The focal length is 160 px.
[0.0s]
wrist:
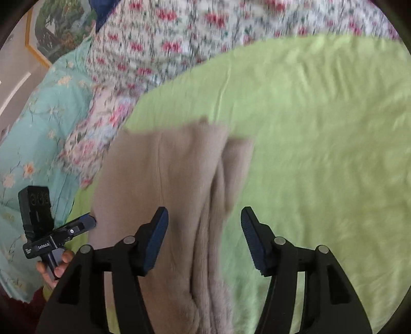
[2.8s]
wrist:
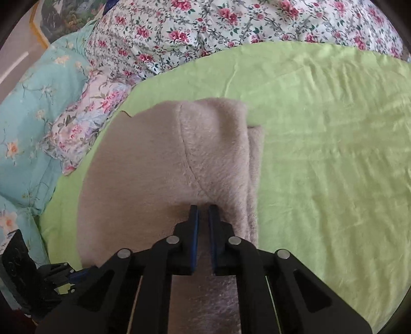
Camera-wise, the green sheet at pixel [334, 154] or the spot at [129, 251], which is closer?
The spot at [129, 251]

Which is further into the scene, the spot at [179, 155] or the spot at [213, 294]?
The spot at [179, 155]

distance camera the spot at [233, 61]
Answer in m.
0.273 metres

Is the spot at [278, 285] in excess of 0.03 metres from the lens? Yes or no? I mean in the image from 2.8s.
Yes

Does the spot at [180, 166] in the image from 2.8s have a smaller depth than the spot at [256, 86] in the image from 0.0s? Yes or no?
Yes

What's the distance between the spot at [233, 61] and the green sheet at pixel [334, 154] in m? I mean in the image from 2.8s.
0.268 metres

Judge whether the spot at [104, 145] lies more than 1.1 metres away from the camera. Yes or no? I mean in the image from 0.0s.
No

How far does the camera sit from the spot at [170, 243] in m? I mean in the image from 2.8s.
0.071 metres

